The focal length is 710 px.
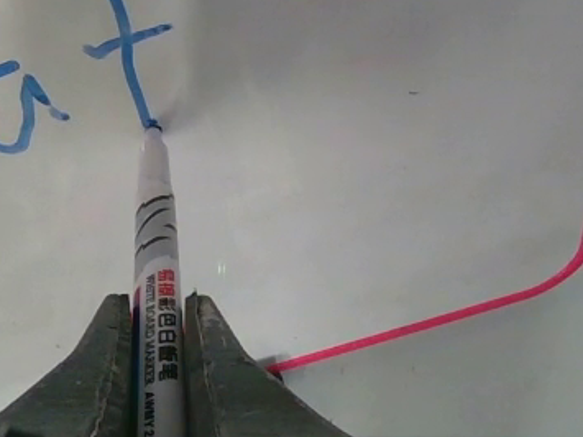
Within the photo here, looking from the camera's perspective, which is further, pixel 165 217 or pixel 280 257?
pixel 280 257

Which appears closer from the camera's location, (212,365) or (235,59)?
(212,365)

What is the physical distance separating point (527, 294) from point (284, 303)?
0.338ft

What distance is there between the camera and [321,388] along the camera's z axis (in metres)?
0.31

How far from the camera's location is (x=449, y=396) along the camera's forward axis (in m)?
0.32

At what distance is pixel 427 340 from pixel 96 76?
7.58 inches

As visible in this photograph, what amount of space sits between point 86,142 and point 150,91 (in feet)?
0.08

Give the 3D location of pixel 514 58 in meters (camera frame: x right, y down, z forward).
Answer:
(0.062, -0.045, 0.214)

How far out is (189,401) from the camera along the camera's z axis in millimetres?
99

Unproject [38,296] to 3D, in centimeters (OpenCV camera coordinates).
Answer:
(-8.6, 2.6, 22.8)

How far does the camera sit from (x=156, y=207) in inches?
6.27

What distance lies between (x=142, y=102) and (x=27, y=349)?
11.2 centimetres

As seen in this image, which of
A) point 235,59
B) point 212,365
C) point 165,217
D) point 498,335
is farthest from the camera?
point 498,335

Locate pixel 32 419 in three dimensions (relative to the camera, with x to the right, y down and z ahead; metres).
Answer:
(-0.030, 0.023, 0.076)

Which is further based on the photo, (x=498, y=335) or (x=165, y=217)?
(x=498, y=335)

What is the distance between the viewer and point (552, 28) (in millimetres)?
210

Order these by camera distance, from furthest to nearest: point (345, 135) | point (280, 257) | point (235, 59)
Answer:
point (280, 257), point (345, 135), point (235, 59)

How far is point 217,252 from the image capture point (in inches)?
9.36

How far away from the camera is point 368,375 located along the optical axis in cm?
31.7

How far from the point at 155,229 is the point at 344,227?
4.10 inches

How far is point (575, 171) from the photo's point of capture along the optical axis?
0.842 ft

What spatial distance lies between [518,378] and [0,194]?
0.23 m

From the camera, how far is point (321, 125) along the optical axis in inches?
8.34
